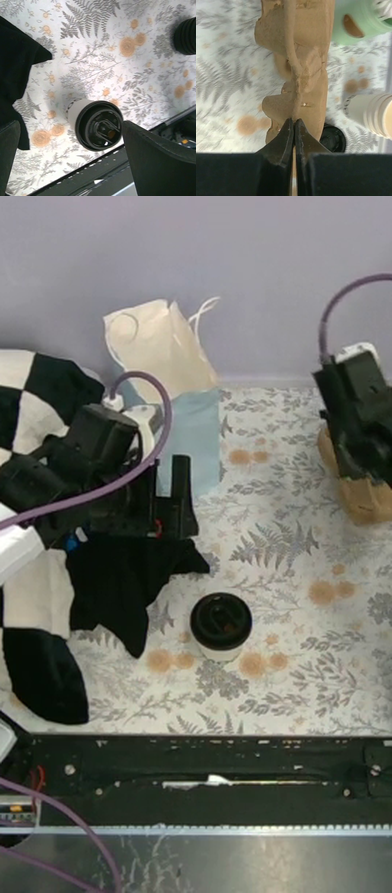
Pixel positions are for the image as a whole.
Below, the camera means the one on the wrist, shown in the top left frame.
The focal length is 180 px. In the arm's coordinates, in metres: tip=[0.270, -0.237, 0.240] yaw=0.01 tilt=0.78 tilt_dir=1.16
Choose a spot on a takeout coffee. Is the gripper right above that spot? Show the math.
Takeout coffee: pixel (99, 124)
Spot straight below the gripper: (31, 91)
Gap right in the picture ≈ 0.088 m
Gap up in the picture ≈ -0.045 m
Picture right, in the arm's axes = (cos(yaw), sin(yaw)) = (cos(0.01), sin(0.01)) = (1.000, 0.010)
Picture up, in the arm's axes = (-sin(yaw), cos(yaw)) = (-0.010, 1.000)
Move = gap right · picture right + gap up · picture up = 0.088 · (1.000, 0.010) + (-0.045) · (-0.010, 1.000) = (0.088, -0.044) m
Target = tip + move = (0.270, -0.237) + (0.088, -0.044) = (0.358, -0.281) m
Distance to move = √(0.088² + (-0.044)²) = 0.098 m
Lined up (within 0.02 m)? 0.098 ≥ 0.02, so no
